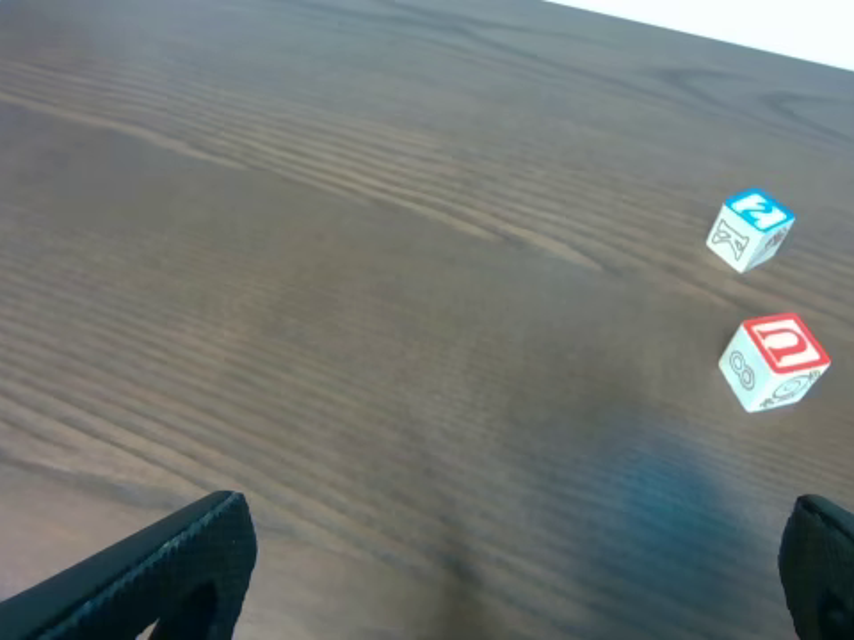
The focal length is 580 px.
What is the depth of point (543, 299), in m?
0.30
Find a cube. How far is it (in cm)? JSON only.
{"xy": [755, 219], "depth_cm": 30.8}
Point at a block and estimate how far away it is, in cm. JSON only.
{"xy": [776, 361], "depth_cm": 24.5}
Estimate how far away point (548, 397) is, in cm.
25.9
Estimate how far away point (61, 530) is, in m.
0.20
